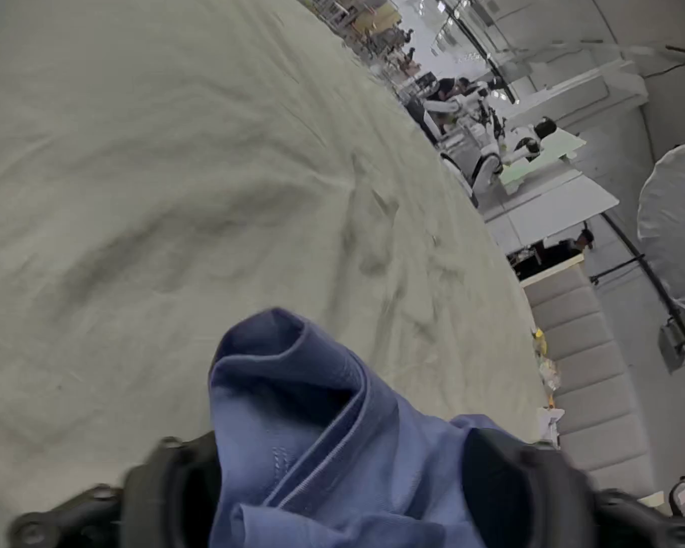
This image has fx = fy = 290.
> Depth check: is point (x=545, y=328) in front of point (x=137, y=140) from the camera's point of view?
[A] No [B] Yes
A
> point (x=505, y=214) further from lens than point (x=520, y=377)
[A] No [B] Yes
B
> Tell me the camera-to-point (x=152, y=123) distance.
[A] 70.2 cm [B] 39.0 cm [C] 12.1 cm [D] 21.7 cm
C
